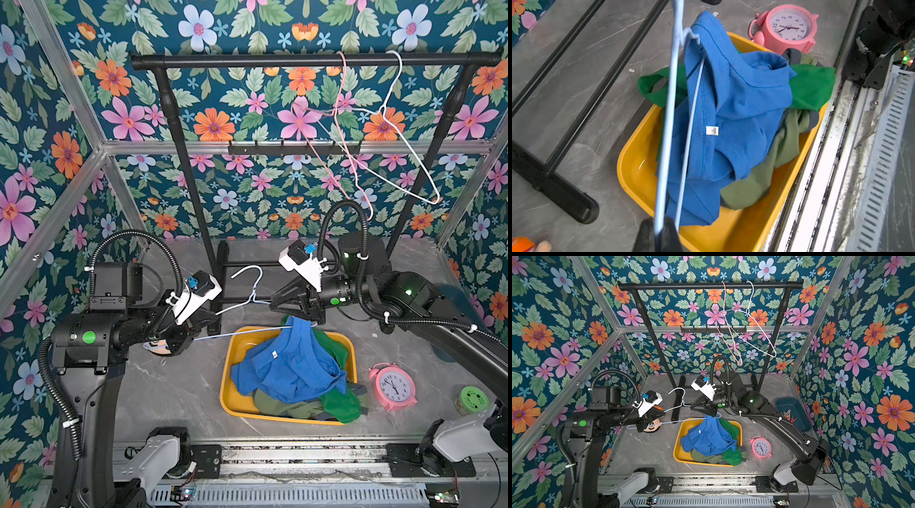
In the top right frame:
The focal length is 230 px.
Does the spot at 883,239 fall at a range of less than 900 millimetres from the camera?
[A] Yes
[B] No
A
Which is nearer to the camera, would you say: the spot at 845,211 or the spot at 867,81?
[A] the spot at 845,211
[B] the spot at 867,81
A
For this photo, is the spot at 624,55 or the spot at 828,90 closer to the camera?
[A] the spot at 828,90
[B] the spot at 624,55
A
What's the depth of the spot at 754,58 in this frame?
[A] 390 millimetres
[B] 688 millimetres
A
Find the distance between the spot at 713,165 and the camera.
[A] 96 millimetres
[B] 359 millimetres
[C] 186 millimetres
B
